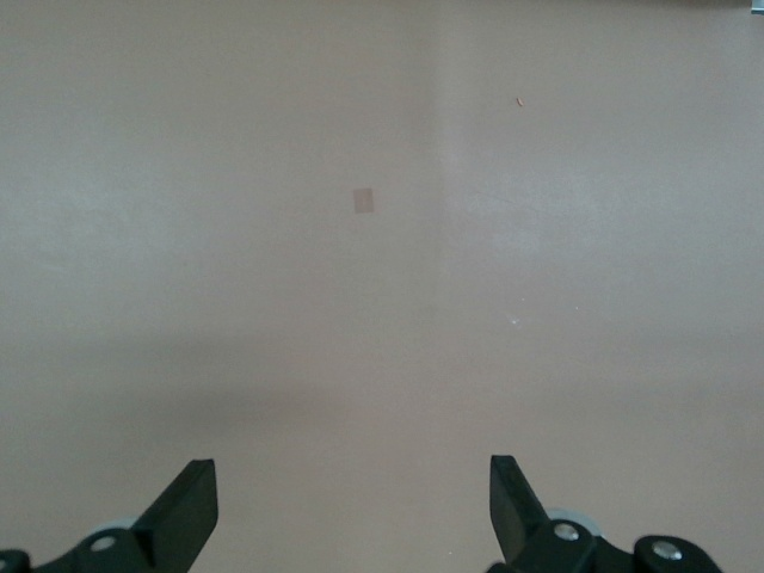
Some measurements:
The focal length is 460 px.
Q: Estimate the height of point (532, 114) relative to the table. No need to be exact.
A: ~0 cm.
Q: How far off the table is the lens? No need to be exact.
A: ~58 cm.
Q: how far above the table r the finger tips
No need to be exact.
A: ~42 cm.
